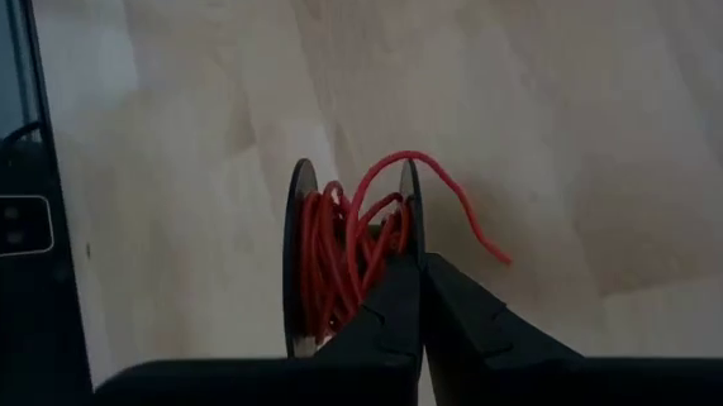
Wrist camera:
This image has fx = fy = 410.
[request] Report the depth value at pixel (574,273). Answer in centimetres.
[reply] 13.7 centimetres
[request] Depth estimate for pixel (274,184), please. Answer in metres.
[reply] 0.209 metres
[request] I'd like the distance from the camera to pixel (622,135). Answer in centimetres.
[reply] 12.8 centimetres
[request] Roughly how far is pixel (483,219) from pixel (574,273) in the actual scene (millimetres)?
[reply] 36 millimetres
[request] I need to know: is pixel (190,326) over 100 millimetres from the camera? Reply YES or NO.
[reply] YES
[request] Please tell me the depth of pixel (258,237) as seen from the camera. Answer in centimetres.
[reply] 21.5 centimetres
